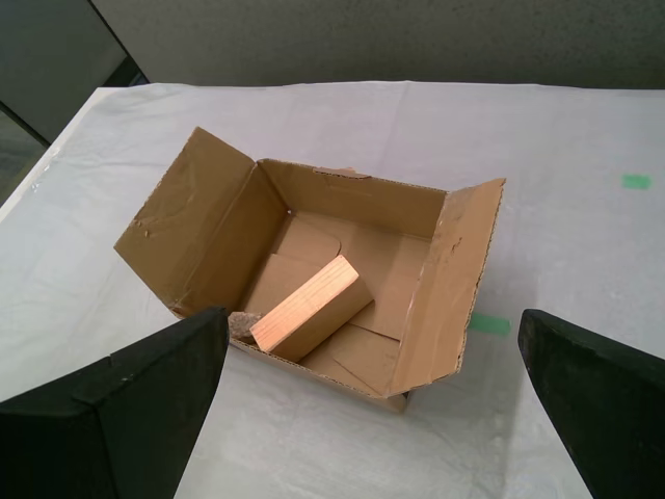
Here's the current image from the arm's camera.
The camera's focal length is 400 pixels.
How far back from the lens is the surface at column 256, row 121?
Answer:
The camera is 0.681m from the surface at column 256, row 121.
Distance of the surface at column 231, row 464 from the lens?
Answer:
Roughly 0.409m from the viewpoint.
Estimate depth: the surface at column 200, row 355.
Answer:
Roughly 0.088m from the viewpoint.
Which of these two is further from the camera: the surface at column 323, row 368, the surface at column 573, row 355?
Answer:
That would be the surface at column 323, row 368.
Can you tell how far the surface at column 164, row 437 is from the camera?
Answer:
0.075m, roughly.
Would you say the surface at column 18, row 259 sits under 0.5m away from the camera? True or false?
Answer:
false
